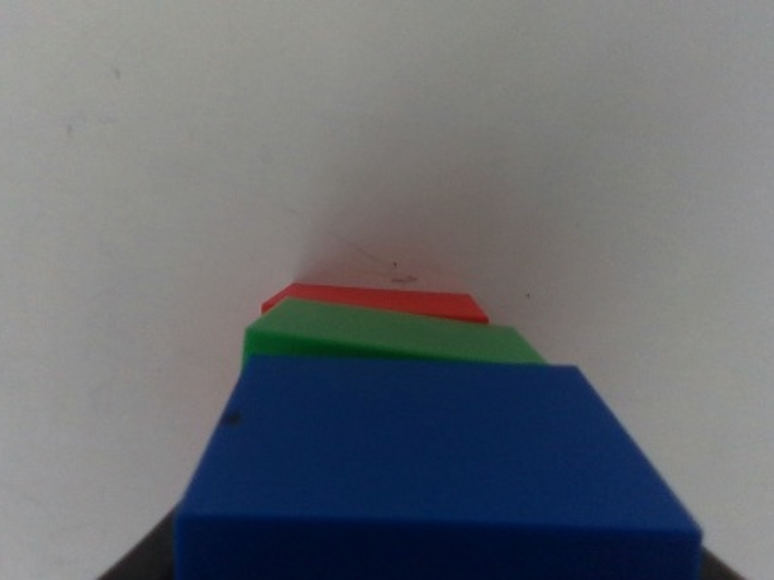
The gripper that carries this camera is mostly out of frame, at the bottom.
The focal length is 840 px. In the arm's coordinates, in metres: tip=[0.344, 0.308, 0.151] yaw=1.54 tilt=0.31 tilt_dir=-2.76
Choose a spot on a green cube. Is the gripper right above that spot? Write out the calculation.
Green cube: at (391, 338)
Going straight down, the gripper lands at: (410, 555)
Error right in the image ≈ -0.007 m
Error up in the image ≈ 0.028 m
Image right, in the arm's axes = (cos(yaw), sin(yaw)) = (cos(1.54), sin(1.54)) = (0.031, 1.000)
Image up, in the arm's axes = (-sin(yaw), cos(yaw)) = (-1.000, 0.031)
Move = error right × image right + error up × image up = -0.007 × (0.031, 1.000) + 0.028 × (-1.000, 0.031) = (-0.028, -0.006) m
Target = tip + move = (0.344, 0.308) + (-0.028, -0.006) = (0.316, 0.302) m
Distance to move = √((-0.028)² + (-0.006)²) = 0.029 m
Lined up (within 0.02 m)? 0.029 ≥ 0.02, so no
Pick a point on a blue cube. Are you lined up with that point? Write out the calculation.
Blue cube: at (430, 519)
Going straight down, the gripper lands at: (410, 555)
Error right in the image ≈ 0.004 m
Error up in the image ≈ 0.014 m
Image right, in the arm's axes = (cos(yaw), sin(yaw)) = (cos(1.54), sin(1.54)) = (0.031, 1.000)
Image up, in the arm's axes = (-sin(yaw), cos(yaw)) = (-1.000, 0.031)
Move = error right × image right + error up × image up = 0.004 × (0.031, 1.000) + 0.014 × (-1.000, 0.031) = (-0.014, 0.004) m
Target = tip + move = (0.344, 0.308) + (-0.014, 0.004) = (0.330, 0.312) m
Distance to move = √((-0.014)² + 0.004²) = 0.015 m
Lined up (within 0.02 m)? 0.015 < 0.02, so yes
